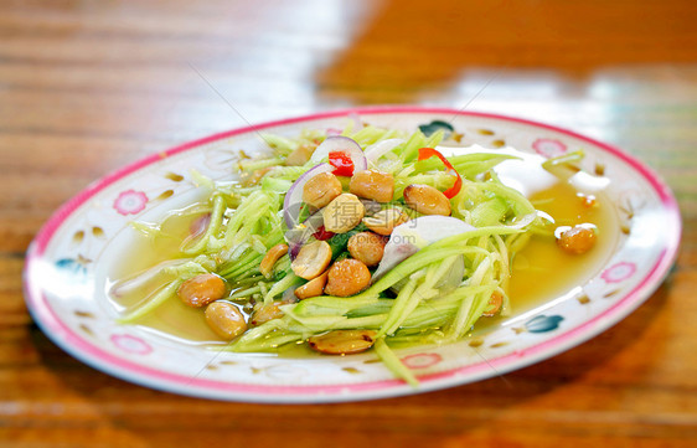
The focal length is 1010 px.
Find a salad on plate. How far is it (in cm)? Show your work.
Position in the image: (351, 243)
Edges: (113, 284), (593, 202)
Apparent size = sqrt((593 - 113)^2 + (284 - 202)^2) = 487 px
Physical size: about 18.3 cm
Depth = focal length * physical size / apparent size = 1010 * 18.3 / 487 = 38.0 cm
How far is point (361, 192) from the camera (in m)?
0.380
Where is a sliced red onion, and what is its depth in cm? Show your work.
Position in the image: (417, 238)
Edges: (372, 276), (455, 217)
Apparent size = sqrt((455 - 372)^2 + (276 - 217)^2) = 102 px
Physical size: about 3.7 cm
Depth = focal length * physical size / apparent size = 1010 * 3.7 / 102 = 36.6 cm
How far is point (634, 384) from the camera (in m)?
0.329
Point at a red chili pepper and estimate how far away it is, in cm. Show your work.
Position in the image: (448, 165)
Edges: (427, 148), (459, 191)
Apparent size = sqrt((459 - 427)^2 + (191 - 148)^2) = 54 px
Physical size: about 2.2 cm
Depth = focal length * physical size / apparent size = 1010 * 2.2 / 54 = 41.1 cm
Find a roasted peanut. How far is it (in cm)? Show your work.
Position in the image: (342, 341)
Edges: (308, 344), (373, 339)
Apparent size = sqrt((373 - 308)^2 + (344 - 339)^2) = 65 px
Physical size: about 2.3 cm
Depth = focal length * physical size / apparent size = 1010 * 2.3 / 65 = 35.7 cm
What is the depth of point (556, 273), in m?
0.382
